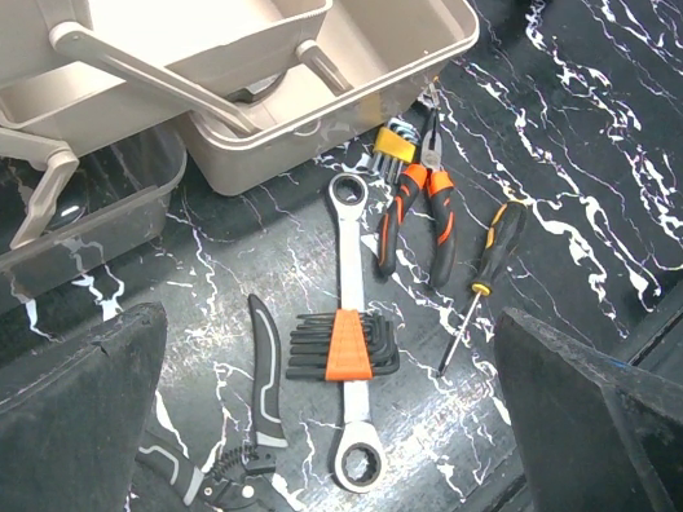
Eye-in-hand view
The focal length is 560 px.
**Question:** If the gripper moves 34 cm in the direction it points, is it still short of the wrench located at (x=352, y=259), or not?
**Answer:** no

**Question:** Where does the wrench located at (x=352, y=259) sit, left or right, with respect to the gripper? Reply in plain English.
**Answer:** Right for the wrench located at (x=352, y=259).

